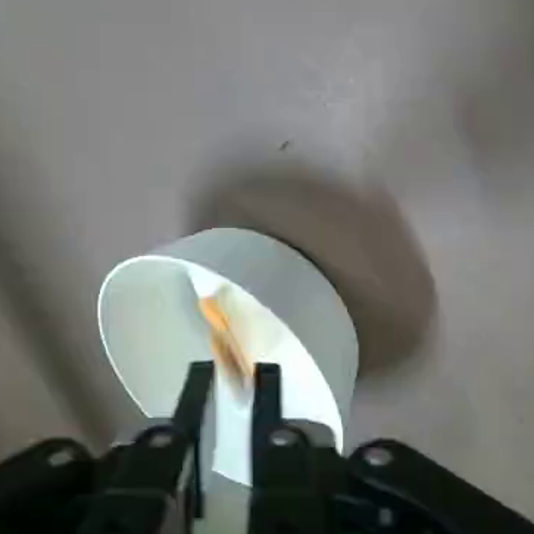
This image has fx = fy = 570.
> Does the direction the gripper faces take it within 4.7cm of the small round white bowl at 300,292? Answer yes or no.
Yes.
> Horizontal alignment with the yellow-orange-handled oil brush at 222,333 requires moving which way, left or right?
Left.
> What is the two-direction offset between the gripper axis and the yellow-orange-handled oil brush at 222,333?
Left 0.012m, then down 0.021m.
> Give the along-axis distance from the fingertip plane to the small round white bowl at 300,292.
0.057m.
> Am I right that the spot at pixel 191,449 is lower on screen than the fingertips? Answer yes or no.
Yes.
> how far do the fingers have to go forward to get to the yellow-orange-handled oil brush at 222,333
0.099m.
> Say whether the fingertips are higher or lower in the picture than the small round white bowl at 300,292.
Lower.
